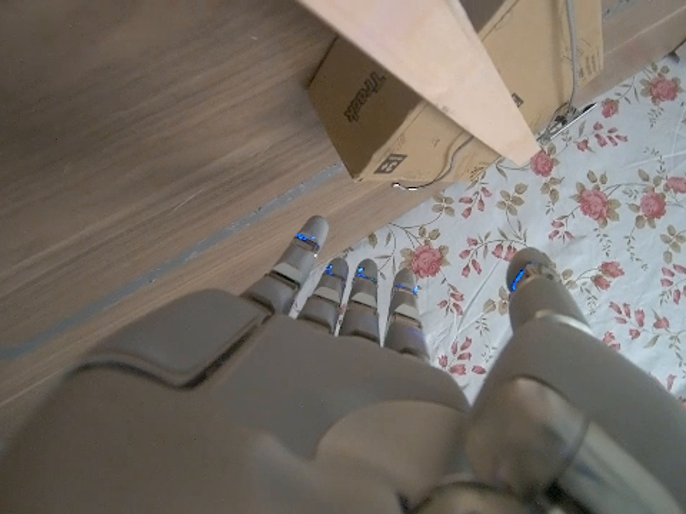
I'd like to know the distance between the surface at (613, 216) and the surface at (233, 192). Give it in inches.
25 in.

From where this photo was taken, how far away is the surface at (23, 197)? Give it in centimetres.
17 cm.

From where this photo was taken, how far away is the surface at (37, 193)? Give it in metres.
0.17 m.

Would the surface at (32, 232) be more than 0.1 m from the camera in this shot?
Yes.

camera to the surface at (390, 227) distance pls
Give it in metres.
0.56 m.

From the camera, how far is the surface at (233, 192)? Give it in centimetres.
26 cm.

